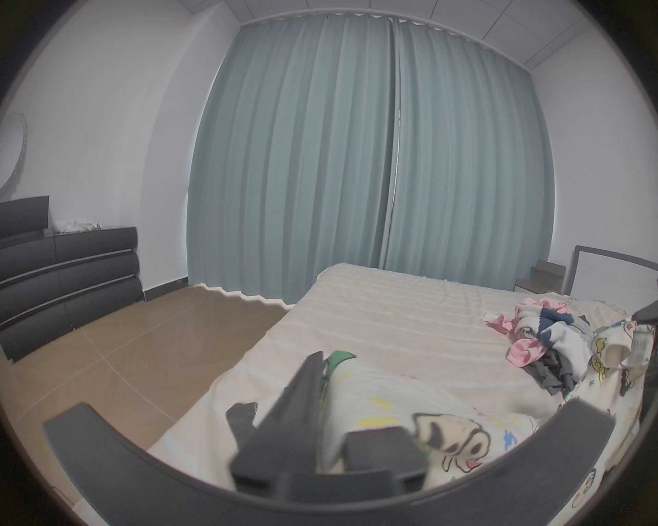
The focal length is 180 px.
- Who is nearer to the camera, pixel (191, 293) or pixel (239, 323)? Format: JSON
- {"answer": "pixel (239, 323)"}
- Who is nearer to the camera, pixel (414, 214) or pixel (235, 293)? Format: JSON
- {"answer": "pixel (414, 214)"}
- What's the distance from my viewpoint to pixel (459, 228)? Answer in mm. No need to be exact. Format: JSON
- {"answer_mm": 1072}
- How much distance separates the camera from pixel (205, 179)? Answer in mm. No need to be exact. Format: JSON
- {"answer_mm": 1197}
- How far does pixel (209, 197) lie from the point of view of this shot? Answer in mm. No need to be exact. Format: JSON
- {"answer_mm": 1232}
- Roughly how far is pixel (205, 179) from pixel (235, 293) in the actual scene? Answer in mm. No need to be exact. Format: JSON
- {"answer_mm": 1000}
